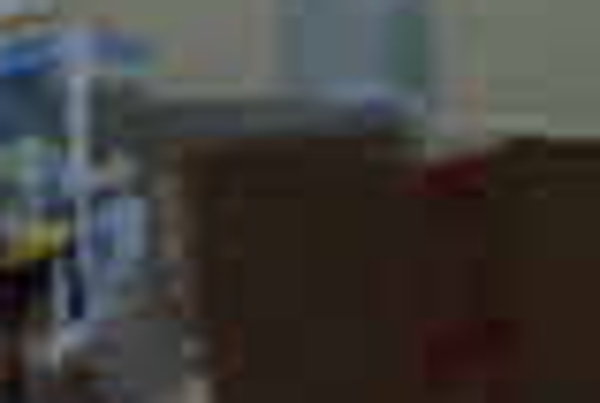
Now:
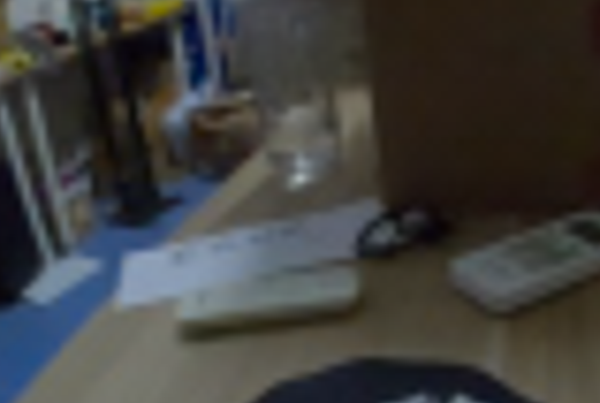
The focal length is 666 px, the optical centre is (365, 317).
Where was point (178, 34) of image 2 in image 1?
[60, 268]
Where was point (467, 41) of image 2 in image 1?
[300, 386]
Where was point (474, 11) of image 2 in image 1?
[307, 358]
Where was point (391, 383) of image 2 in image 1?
out of view
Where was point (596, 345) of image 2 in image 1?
out of view
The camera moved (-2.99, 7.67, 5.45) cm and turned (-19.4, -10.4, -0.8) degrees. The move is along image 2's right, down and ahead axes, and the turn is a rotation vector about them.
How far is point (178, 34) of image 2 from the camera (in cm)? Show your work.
Same point in image 1: (60, 268)
Lens distortion: too large to triangulate
Estimated depth: about 277.4 cm
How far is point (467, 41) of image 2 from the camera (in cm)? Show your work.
Same point in image 1: (300, 386)
Lens distortion: too large to triangulate
Estimated depth: about 44.2 cm
